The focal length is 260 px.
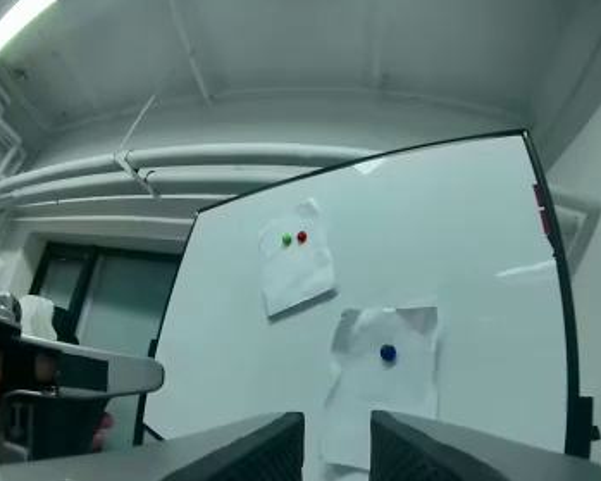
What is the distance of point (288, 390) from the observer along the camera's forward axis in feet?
1.65

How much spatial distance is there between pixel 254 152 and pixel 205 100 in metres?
1.49

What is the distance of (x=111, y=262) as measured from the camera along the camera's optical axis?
2165 mm

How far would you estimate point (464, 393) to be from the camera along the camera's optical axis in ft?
1.04

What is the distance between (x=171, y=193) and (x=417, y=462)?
72.63 inches

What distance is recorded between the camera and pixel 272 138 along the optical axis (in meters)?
1.97

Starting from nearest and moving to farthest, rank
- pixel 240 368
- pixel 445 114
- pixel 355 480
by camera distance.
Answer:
1. pixel 355 480
2. pixel 240 368
3. pixel 445 114

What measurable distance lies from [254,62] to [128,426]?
2992mm

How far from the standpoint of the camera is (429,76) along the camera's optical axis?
1.77 metres

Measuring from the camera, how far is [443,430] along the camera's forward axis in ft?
0.22

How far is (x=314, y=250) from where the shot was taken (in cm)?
64.9

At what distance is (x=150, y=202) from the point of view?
186.0 cm

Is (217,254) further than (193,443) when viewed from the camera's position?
Yes

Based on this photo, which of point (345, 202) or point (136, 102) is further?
point (136, 102)

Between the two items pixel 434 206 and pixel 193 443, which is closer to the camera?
pixel 193 443

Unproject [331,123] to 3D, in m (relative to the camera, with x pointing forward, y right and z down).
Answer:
(1.940, 0.217, -0.899)

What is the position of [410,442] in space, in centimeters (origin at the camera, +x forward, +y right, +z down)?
(6.3, 3.4, 6.4)

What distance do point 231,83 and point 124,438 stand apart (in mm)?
3024

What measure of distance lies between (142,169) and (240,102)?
3.681 ft

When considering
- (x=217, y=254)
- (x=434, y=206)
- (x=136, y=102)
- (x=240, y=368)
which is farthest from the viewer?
(x=136, y=102)

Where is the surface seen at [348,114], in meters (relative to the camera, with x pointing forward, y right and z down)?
(1.957, 0.351, -0.991)

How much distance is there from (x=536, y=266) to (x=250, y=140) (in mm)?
2005

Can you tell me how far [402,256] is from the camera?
0.51 m
